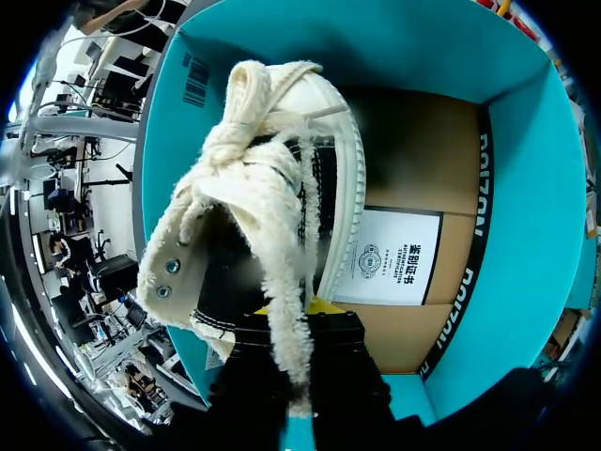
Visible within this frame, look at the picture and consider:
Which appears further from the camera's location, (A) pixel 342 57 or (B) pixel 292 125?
(A) pixel 342 57

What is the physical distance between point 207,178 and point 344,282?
0.19 metres

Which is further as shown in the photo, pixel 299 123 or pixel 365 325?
pixel 365 325

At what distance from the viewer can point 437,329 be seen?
0.19m

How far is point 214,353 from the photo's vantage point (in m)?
0.14

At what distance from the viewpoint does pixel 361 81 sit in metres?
0.16

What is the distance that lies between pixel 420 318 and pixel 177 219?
26.8 cm

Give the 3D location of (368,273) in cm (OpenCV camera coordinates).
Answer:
(7.6, 5.7, 21.0)

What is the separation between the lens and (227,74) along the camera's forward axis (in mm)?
127

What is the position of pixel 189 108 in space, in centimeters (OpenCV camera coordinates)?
(-7.6, -7.9, 10.2)

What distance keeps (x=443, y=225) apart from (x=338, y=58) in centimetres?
19.8

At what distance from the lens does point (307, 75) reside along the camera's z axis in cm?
9.2

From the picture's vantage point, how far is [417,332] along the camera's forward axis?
19.8cm

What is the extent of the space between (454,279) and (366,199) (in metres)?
0.15

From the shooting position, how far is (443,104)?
14.9cm

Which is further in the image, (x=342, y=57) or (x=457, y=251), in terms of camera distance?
(x=457, y=251)

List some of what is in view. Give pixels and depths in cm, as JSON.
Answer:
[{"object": "white printed label", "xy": [393, 255], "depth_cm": 20.0}]

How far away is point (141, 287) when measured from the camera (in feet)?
0.23
